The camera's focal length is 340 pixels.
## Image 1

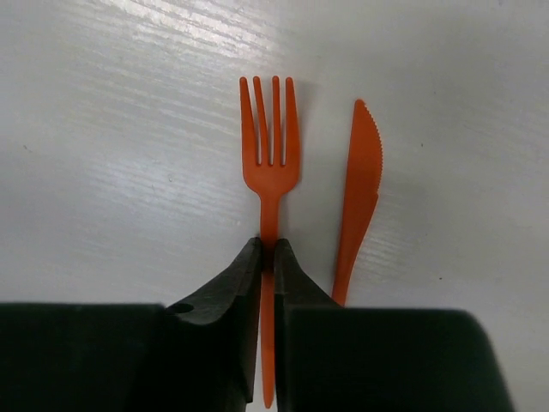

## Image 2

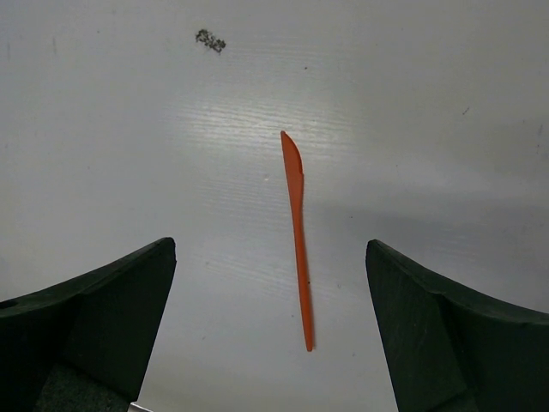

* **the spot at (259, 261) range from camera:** 29.7 cm
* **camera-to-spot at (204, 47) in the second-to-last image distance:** 11.9 cm
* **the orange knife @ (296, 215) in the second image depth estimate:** 27.8 cm
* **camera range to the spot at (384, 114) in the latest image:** 24.5 cm
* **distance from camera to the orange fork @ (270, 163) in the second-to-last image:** 13.3 cm
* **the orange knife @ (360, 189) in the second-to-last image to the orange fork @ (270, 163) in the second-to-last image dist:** 3.7 cm
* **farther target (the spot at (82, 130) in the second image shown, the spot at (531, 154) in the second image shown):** the spot at (82, 130) in the second image shown
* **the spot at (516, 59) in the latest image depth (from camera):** 21.5 cm
